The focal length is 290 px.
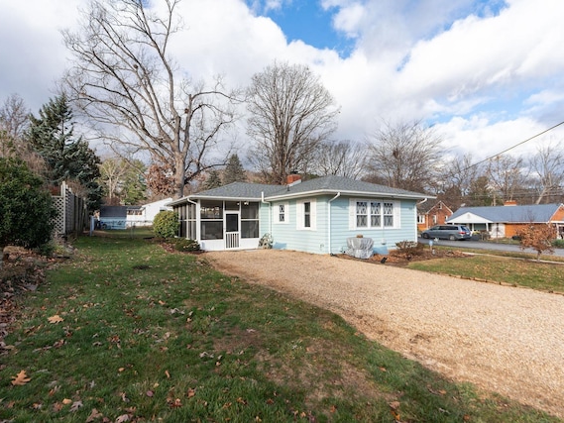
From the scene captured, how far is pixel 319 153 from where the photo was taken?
31429 millimetres

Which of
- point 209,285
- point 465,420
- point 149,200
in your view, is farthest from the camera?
point 149,200

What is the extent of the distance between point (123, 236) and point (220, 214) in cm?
1130

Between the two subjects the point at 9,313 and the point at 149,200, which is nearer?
the point at 9,313

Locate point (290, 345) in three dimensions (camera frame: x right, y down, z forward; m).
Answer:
(0.11, 1.65, 3.59)

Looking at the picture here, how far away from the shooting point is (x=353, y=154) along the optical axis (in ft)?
107

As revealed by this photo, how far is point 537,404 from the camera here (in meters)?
2.66

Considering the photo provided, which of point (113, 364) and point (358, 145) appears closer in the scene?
point (113, 364)

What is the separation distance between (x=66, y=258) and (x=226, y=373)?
8.51 m

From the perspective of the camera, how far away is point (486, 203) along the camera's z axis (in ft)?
142

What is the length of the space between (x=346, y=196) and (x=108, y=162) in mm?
45817

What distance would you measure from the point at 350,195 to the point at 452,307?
752cm

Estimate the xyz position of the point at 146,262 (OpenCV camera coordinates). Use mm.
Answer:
(-4355, 1623, 9314)

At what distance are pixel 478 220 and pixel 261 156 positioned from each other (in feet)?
86.0

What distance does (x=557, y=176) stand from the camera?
3762cm

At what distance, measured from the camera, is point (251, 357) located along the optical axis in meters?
3.27

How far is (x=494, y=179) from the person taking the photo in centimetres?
4260

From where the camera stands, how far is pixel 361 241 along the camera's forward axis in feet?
38.8

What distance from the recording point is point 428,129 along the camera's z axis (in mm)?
25471

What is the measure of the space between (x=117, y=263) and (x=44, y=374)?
22.1 feet

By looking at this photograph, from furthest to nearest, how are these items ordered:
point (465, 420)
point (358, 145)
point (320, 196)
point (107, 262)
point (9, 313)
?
point (358, 145) → point (320, 196) → point (107, 262) → point (9, 313) → point (465, 420)

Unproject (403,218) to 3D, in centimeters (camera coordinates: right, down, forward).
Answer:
(609, 35, 1468)

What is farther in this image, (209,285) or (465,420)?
(209,285)
